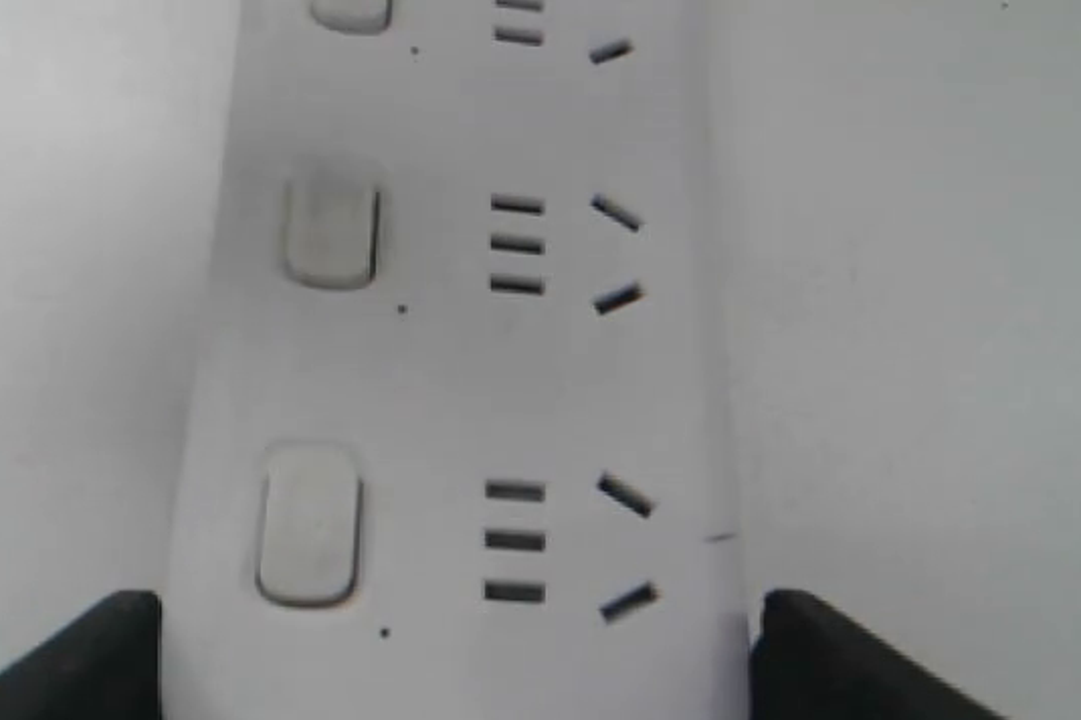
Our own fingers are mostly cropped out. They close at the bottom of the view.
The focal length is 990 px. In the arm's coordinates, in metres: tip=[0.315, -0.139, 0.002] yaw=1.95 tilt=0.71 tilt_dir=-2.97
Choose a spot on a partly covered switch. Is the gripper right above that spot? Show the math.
Partly covered switch: at (330, 229)
Spot straight below the gripper: (469, 703)
Offset right in the image ≈ -0.020 m
Offset up in the image ≈ 0.058 m
Image right, in the arm's axes = (cos(yaw), sin(yaw)) = (cos(1.95), sin(1.95)) = (-0.370, 0.929)
Image up, in the arm's axes = (-sin(yaw), cos(yaw)) = (-0.929, -0.370)
Move = offset right × image right + offset up × image up = -0.020 × (-0.370, 0.929) + 0.058 × (-0.929, -0.370) = (-0.046, -0.040) m
New position = tip + move = (0.315, -0.139) + (-0.046, -0.040) = (0.269, -0.179) m
Distance to move = √((-0.046)² + (-0.040)²) = 0.061 m
Lined up (within 0.02 m)? 0.061 ≥ 0.02, so no
